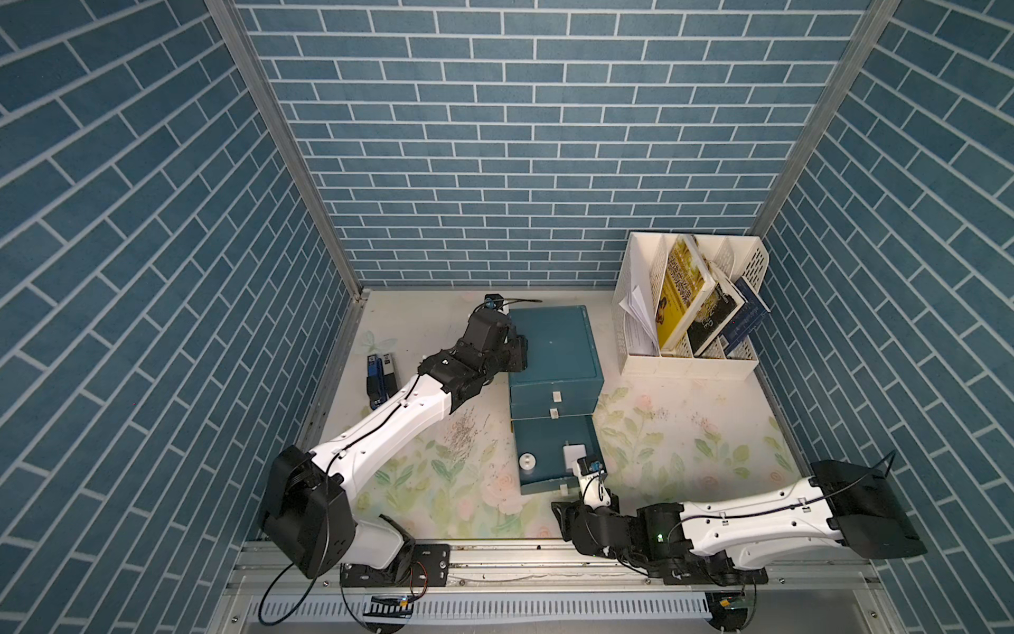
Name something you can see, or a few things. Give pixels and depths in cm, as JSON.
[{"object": "black Moon and Sixpence book", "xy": [716, 311], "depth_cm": 97.5}, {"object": "white paper stack", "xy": [632, 301], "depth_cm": 85.4}, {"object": "blue stapler", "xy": [375, 367], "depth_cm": 102.0}, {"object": "white vent grille", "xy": [303, 608], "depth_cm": 71.2}, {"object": "black stapler", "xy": [387, 358], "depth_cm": 102.7}, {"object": "yellow book", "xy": [689, 280], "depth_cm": 93.4}]
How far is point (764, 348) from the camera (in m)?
1.097
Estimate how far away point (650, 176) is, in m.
0.983
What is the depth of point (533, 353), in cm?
80.7
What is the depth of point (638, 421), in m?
0.954
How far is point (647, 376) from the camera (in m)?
1.024
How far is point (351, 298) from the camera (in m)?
1.269
